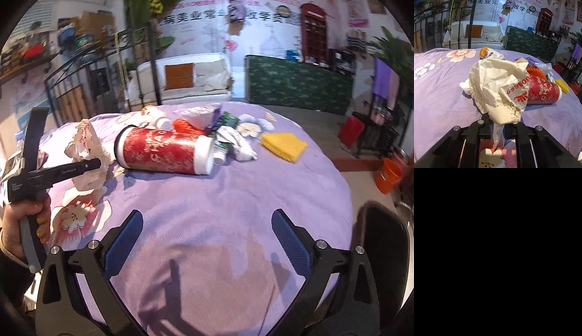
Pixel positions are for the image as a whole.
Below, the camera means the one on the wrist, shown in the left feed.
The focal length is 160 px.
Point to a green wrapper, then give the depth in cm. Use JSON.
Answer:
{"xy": [228, 120], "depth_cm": 35.7}

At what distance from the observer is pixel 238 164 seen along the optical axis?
11.81 inches

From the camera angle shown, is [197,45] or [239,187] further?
[197,45]

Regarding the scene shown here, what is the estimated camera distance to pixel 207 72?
5.418 feet

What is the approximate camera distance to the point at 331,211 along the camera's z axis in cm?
17.9

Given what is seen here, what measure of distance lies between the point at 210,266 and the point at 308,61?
299.4 cm

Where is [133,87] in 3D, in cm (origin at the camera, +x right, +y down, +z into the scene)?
(-87.2, -93.3, 154.3)

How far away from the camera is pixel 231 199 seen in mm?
224

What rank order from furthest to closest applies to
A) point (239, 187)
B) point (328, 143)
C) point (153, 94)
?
point (153, 94) > point (328, 143) > point (239, 187)

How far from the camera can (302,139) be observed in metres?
0.34

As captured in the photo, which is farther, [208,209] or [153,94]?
[153,94]

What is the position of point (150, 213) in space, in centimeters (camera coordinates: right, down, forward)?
(-8.1, 6.6, 21.0)

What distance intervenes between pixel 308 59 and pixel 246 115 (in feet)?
8.61

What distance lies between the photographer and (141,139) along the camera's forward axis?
0.829 feet

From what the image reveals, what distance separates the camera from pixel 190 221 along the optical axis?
7.72 inches

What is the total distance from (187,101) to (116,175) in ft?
4.21

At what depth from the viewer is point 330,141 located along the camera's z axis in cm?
126.2

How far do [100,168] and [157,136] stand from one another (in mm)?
115
